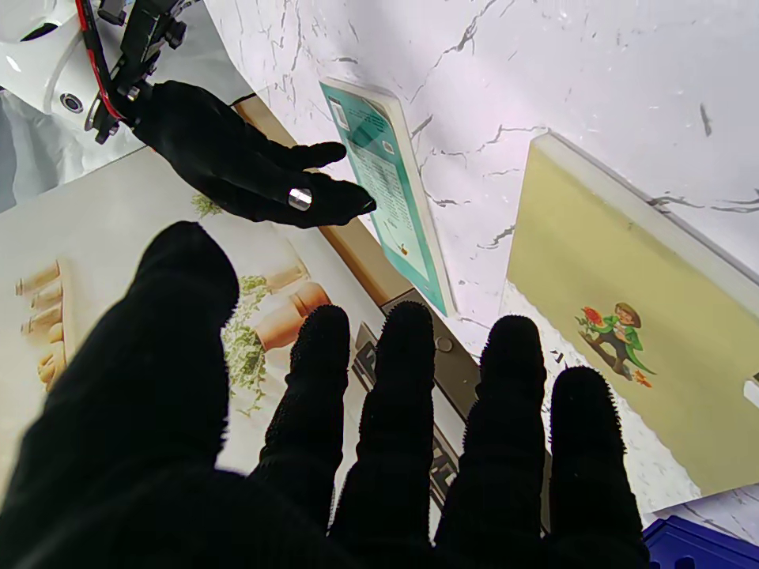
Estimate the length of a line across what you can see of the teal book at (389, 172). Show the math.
True span ≈ 22.2 cm
Opposite edges: (357, 86), (441, 312)
Span in the image = √((441 - 357)² + (312 - 86)²) = 241 px
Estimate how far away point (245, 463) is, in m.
0.600
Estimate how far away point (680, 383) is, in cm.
17.3
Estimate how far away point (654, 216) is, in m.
0.153
